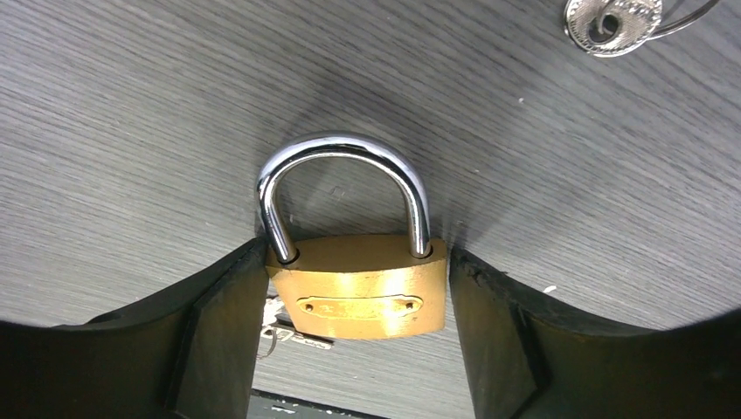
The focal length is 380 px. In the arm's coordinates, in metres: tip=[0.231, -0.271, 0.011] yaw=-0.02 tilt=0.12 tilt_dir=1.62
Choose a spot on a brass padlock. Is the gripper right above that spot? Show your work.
Brass padlock: pixel (358, 283)
Going straight down, the gripper lands at: (362, 256)
Error right in the picture ~ -0.001 m
Error up in the picture ~ 0.009 m, after correcting for the viewing angle (in raw pixels, the point is below the landing spot)
Picture right, in the arm's axes = (cos(yaw), sin(yaw)) = (cos(-0.02), sin(-0.02)) = (1.000, -0.020)
Picture up, in the arm's axes = (-sin(yaw), cos(yaw)) = (0.020, 1.000)
Move = error right * picture right + error up * picture up = -0.001 * (1.000, -0.020) + 0.009 * (0.020, 1.000) = (-0.001, 0.009) m
New position = tip + move = (0.231, -0.271) + (-0.001, 0.009) = (0.230, -0.262) m
Distance to move = sqrt((-0.001)**2 + 0.009**2) = 0.009 m
Lined up (within 0.02 m)? 0.009 < 0.02, so yes
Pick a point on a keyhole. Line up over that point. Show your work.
Keyhole: pixel (611, 22)
Going straight down, the gripper lands at: (362, 256)
Error right in the picture ~ 0.057 m
Error up in the picture ~ 0.089 m
Picture right, in the arm's axes = (cos(yaw), sin(yaw)) = (cos(-0.02), sin(-0.02)) = (1.000, -0.020)
Picture up, in the arm's axes = (-sin(yaw), cos(yaw)) = (0.020, 1.000)
Move = error right * picture right + error up * picture up = 0.057 * (1.000, -0.020) + 0.089 * (0.020, 1.000) = (0.059, 0.088) m
New position = tip + move = (0.231, -0.271) + (0.059, 0.088) = (0.290, -0.183) m
Distance to move = sqrt(0.059**2 + 0.088**2) = 0.106 m
Lined up before the move (within 0.02 m)? 0.106 >= 0.02, so no
